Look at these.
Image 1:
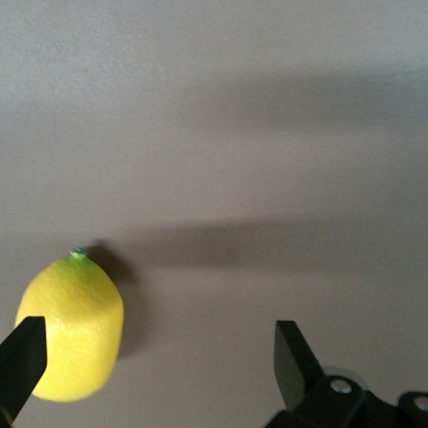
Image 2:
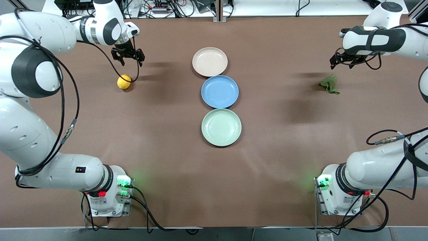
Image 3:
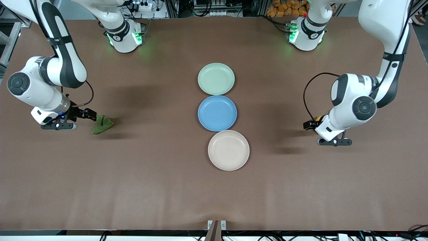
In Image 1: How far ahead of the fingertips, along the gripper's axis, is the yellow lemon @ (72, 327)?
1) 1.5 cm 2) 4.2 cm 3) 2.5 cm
2
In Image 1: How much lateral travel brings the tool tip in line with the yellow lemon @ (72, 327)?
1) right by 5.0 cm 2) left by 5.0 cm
2
